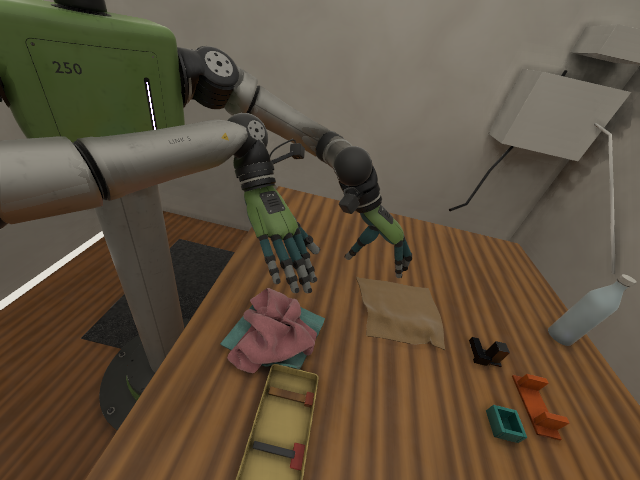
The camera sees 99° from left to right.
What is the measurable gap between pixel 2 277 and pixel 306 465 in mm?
1822

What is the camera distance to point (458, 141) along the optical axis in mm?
1616

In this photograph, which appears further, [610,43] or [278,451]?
[610,43]

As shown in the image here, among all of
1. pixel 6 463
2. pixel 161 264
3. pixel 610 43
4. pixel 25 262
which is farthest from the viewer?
pixel 25 262

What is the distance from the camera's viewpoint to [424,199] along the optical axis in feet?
6.08

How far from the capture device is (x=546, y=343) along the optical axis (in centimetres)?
86.0

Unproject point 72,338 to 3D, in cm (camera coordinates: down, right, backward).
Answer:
(47.5, -119.4, -132.5)

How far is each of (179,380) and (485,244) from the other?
51.52 inches

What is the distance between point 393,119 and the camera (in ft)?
5.25

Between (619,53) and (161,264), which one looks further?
(619,53)

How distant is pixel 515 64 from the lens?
1.37 m

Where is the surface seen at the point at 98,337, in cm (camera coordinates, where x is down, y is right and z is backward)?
(47.8, -108.6, -134.8)

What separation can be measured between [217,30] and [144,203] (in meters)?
1.30

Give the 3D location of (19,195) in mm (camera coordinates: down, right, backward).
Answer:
(-42, -283, -259)

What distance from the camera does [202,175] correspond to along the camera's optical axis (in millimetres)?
2004

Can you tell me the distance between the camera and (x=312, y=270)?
18.80 inches

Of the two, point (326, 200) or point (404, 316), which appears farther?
point (326, 200)

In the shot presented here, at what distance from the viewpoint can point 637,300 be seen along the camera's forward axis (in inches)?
42.95

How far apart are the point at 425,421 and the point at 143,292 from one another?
2.782 feet

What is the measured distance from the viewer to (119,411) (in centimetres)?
109.4

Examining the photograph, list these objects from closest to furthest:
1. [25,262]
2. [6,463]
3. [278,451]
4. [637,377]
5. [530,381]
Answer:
[278,451] < [530,381] < [6,463] < [637,377] < [25,262]

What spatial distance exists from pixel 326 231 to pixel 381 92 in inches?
37.00

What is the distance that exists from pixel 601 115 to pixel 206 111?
2089 millimetres
